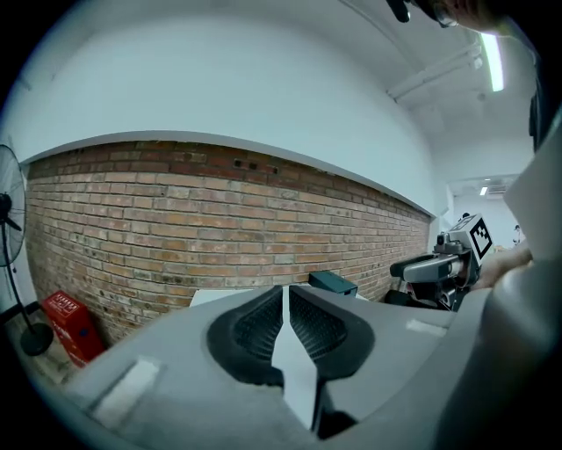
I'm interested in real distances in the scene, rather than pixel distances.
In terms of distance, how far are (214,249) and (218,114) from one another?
59.0 cm

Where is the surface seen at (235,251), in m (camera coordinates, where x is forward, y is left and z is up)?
(0.610, 0.226, -0.141)

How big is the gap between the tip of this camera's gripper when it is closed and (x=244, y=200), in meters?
0.566

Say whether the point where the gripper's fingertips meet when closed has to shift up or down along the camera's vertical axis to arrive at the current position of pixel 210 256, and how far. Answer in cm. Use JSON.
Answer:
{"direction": "down", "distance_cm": 10.5}

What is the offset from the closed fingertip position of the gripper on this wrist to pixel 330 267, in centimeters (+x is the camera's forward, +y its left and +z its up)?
(70.9, -30.7, -24.3)

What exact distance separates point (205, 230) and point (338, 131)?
2.893ft

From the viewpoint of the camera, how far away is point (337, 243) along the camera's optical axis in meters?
0.834

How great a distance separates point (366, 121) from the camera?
2.423 feet

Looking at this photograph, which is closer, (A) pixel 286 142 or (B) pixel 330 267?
(A) pixel 286 142

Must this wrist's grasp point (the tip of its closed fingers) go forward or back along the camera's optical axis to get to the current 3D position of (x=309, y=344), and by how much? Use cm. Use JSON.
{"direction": "back", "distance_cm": 3.8}

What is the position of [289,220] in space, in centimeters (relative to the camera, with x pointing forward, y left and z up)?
(70.5, -3.5, 1.3)

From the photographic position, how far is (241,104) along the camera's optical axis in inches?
17.80

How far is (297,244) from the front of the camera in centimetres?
72.6

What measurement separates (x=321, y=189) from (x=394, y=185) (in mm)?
694

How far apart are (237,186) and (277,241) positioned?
1.114ft

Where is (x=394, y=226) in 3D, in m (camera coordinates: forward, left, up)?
(1.128, -1.151, -0.039)

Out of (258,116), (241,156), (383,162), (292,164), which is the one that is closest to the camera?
(258,116)

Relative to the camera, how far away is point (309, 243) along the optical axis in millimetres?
754

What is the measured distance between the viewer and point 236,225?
0.609 m

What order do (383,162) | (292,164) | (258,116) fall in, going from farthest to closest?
(383,162), (292,164), (258,116)

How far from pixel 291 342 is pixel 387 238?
4.114 ft

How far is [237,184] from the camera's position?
604mm

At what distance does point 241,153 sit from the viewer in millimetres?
602

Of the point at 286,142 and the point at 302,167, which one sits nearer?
the point at 286,142

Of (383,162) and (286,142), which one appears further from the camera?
(383,162)

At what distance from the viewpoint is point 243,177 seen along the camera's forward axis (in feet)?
2.011

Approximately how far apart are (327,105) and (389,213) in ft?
3.532
